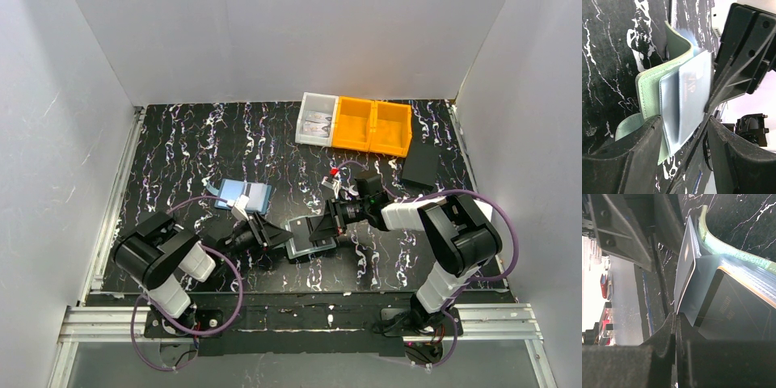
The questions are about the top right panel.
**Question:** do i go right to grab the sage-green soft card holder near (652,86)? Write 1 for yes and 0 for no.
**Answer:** 0

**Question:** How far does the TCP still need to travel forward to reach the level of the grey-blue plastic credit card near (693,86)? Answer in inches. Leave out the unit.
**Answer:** 1

